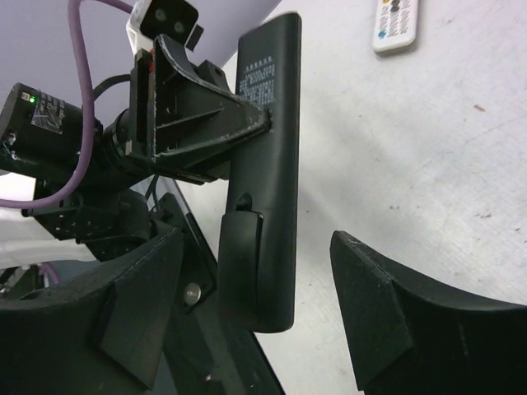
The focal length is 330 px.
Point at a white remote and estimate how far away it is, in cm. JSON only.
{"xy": [396, 20], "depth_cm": 38.7}
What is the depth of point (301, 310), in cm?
36.0
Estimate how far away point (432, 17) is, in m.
0.385
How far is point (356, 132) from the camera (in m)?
0.393
